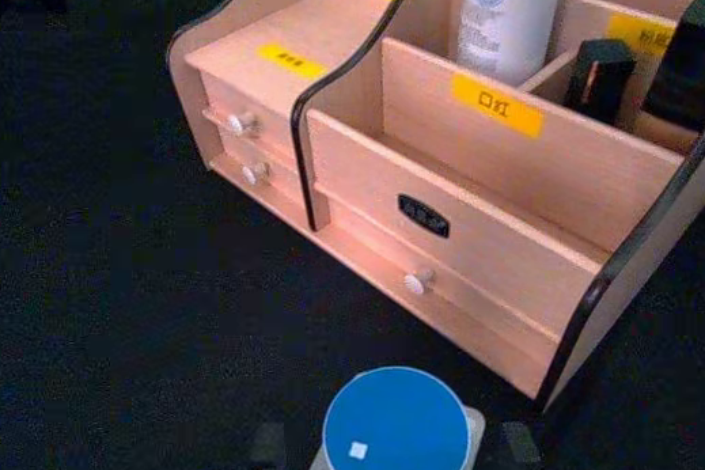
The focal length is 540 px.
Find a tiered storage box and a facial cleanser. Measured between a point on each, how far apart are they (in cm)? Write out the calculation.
Tiered storage box: pixel (480, 203), depth ≈ 21.7 cm
Facial cleanser: pixel (508, 4), depth ≈ 23.5 cm
Offset across the image ≈ 9.2 cm
Depth offset = 23.5 - 21.7 = 1.8 cm
Distance = √(offset across the image² + depth offset²) = √(9.2² + 1.8²) = 9.4 cm
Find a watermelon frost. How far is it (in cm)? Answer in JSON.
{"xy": [394, 450], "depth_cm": 18.7}
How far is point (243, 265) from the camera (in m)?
0.322
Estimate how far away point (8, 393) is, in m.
0.275
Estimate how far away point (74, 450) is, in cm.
25.4
